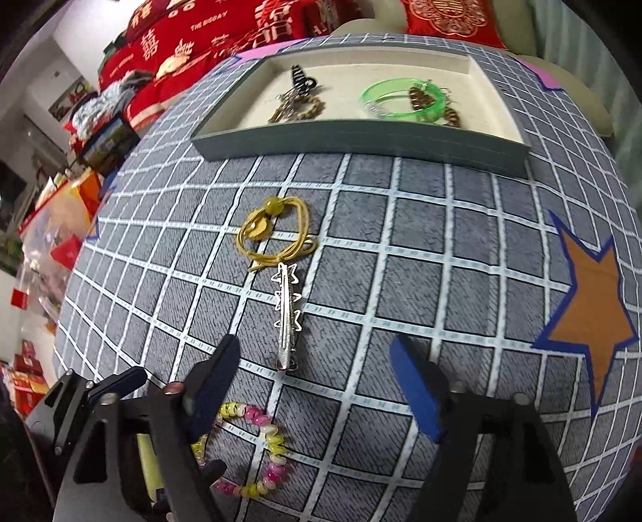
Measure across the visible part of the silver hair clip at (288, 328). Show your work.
True size ≈ 6.2 cm
Opposite edges: (284, 264), (291, 369)
Size in the image = √((291 − 284)² + (369 − 264)²) = 105 px
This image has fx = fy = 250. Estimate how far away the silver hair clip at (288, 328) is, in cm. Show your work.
Depth = focal length × true size ÷ size in the image = 250 × 6.2 ÷ 105 = 14.8 cm
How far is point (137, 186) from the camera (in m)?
0.257
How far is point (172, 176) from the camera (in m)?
0.231
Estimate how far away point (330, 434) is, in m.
0.112
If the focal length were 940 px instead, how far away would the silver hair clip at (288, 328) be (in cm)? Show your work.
Depth = focal length × true size ÷ size in the image = 940 × 6.2 ÷ 105 = 55.5 cm
